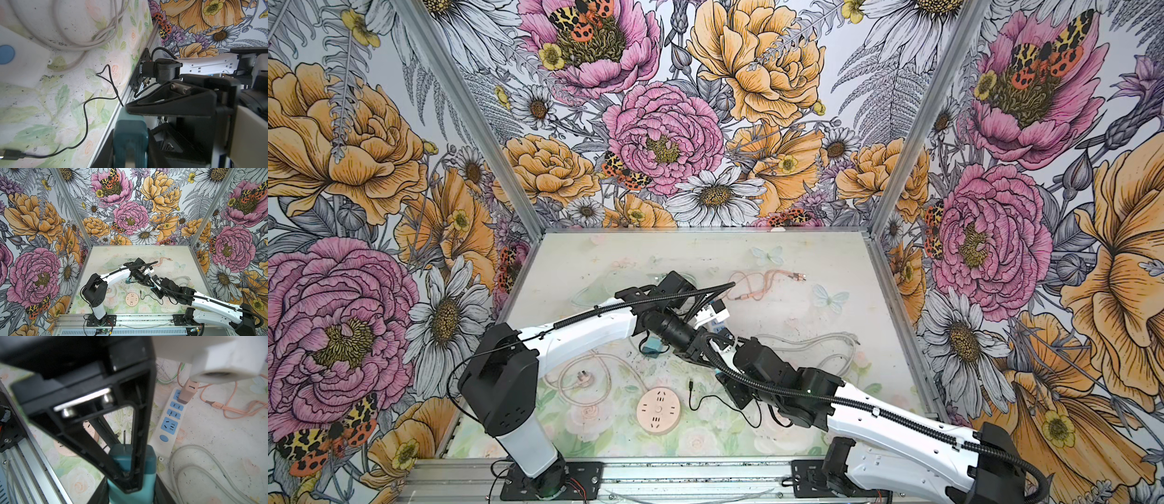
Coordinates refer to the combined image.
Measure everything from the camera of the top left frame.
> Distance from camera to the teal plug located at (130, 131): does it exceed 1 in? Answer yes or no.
Yes
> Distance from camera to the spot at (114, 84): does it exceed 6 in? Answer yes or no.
Yes
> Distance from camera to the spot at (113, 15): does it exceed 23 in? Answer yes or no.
No
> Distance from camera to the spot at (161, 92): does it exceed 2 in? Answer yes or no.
Yes
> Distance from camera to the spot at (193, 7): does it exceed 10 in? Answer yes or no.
Yes
